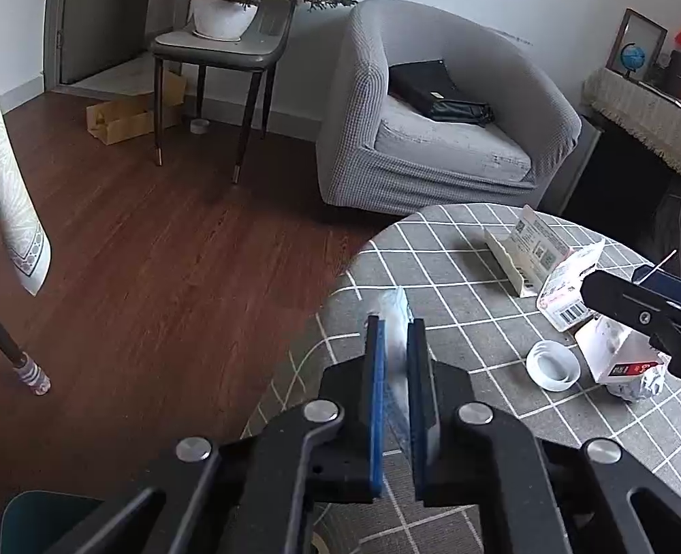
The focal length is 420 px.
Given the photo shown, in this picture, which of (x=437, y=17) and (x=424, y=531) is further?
(x=437, y=17)

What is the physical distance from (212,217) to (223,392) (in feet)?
1.928

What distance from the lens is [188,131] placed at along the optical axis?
5.197 feet

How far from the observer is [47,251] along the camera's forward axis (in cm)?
48.2

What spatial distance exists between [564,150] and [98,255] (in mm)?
1327

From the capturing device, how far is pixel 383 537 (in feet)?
0.549

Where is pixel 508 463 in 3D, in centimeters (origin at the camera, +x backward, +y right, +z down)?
(-6.5, 2.8, 3.4)

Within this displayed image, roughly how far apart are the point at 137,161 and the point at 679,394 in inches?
61.57

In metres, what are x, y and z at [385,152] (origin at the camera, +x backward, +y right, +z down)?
(-1.049, 0.115, -0.322)

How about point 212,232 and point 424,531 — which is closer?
point 424,531

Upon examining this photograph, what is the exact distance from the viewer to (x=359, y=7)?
1107 mm

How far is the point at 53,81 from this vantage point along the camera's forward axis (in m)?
1.665

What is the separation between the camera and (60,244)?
0.954 meters

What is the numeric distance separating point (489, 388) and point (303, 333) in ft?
0.413

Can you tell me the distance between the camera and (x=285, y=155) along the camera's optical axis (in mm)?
1580

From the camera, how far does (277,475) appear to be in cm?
6.7

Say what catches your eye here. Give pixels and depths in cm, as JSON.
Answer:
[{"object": "checked bench", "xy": [468, 311], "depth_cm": 30.0}, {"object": "white plastic lid", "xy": [553, 366], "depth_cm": 26.9}, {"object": "opened small box", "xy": [526, 250], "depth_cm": 35.6}]

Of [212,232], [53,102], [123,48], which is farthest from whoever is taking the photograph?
[123,48]
